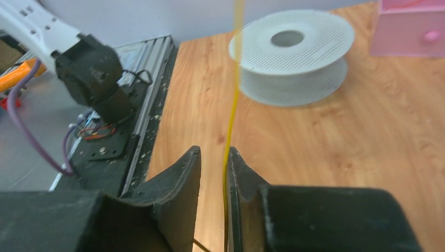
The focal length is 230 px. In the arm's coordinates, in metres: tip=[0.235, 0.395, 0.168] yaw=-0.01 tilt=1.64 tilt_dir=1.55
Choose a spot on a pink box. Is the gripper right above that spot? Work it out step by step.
Pink box: pixel (409, 29)
Going straight down, the gripper lands at: (241, 231)
Offset right in the image ≈ 0.285 m
Offset up in the image ≈ 0.258 m
Image right, in the arm's axes = (cos(yaw), sin(yaw)) = (cos(-0.01), sin(-0.01)) = (1.000, -0.010)
Image up, in the arm's axes = (-sin(yaw), cos(yaw)) = (0.010, 1.000)
Move = offset right × image right + offset up × image up = 0.285 × (1.000, -0.010) + 0.258 × (0.010, 1.000) = (0.288, 0.255) m
New position = tip + move = (0.235, 0.395) + (0.288, 0.255) = (0.523, 0.650) m
Distance to move = √(0.288² + 0.255²) = 0.385 m
Lined up (within 0.02 m)? 0.385 ≥ 0.02, so no
